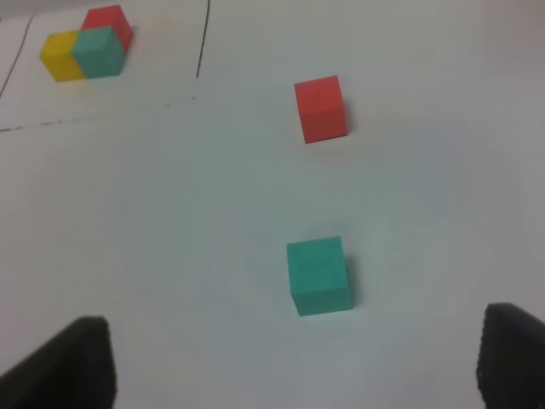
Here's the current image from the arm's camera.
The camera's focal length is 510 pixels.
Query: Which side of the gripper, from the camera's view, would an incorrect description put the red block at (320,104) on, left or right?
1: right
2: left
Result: 2
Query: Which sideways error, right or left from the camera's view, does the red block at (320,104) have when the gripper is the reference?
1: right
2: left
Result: 1
